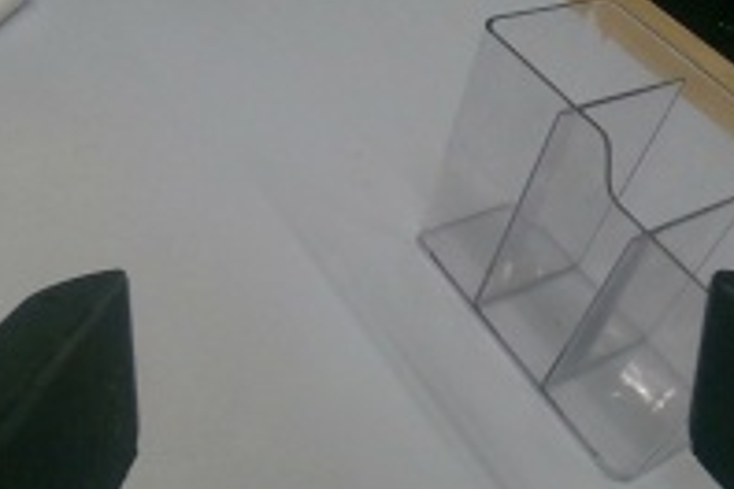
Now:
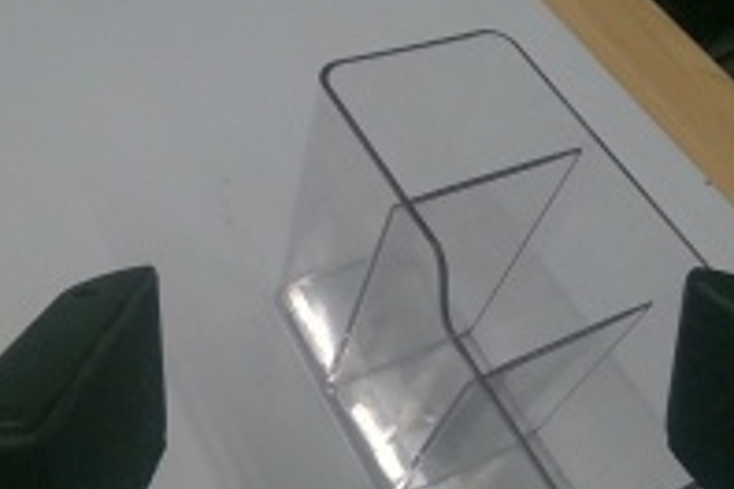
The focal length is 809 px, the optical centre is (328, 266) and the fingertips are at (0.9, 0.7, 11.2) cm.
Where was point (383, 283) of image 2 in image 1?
[545, 184]
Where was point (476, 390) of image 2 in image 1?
[639, 244]
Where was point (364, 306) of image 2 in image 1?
[512, 235]
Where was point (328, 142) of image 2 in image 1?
[489, 81]
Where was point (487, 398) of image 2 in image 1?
[652, 245]
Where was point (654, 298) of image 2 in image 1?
out of view
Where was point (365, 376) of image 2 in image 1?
[506, 297]
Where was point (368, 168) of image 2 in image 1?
[538, 88]
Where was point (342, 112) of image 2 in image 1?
[509, 49]
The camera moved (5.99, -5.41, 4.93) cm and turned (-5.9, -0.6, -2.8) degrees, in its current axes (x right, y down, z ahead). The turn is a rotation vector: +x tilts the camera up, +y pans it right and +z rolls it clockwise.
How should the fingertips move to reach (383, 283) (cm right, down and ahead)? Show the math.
Same point in image 1: (545, 184)
Lens distortion: small
Corrected for the turn = (545, 184) rotated by (5.9, 0.6, 2.8) degrees = (563, 110)
Shift in x = 563 - 383 = 180 px
Pixels from centre = 563 - 328 = 235 px
Depth = (focal length * move right - pixels from centre * move ahead) / shift = (809 * 5.99 - 235 * 4.93) / 180 = (4845.91 - 1158.55) / 180 = 3687.36 / 180 = 20.5 cm
Right of the camera = (x - centre x) * depth / focal length = (383 - 328) * 20.5 / 809 = 1.4 cm
Down from the camera = (y - centre y) * depth / focal length = (283 - 266) * 20.5 / 809 = 0.4 cm
Offset = (right, down, depth) - fingertips = (1.4, 0.4, 20.5) - (0.9, 0.7, 11.2) = (0.5, -0.3, 9.3) cm
Between the fingers? no
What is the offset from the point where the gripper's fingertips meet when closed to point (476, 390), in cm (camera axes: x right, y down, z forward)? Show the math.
Same point in image 1: (639, 244)
Lens distortion: small
Corrected for the turn = (639, 244) rotated by (5.9, 0.6, 2.8) degrees = (654, 176)
Shift in y = 176 - 390 = -214 px
Pixels from centre = 176 - 266 = -90 px
Depth = (focal length * move down - pixels from centre * move ahead) / shift = (809 * (-5.41) - (-90) * 4.93) / (-214) = (-4376.69 - (-443.7)) / (-214) = -3932.99 / (-214) = 18.4 cm
Right of the camera = (x - centre x) * depth / focal length = (476 - 328) * 18.4 / 809 = 3.4 cm
Down from the camera = (y - centre y) * depth / focal length = (390 - 266) * 18.4 / 809 = 2.8 cm
Offset = (right, down, depth) - fingertips = (3.4, 2.8, 18.4) - (0.9, 0.7, 11.2) = (2.5, 2.1, 7.2) cm
Between the fingers? no
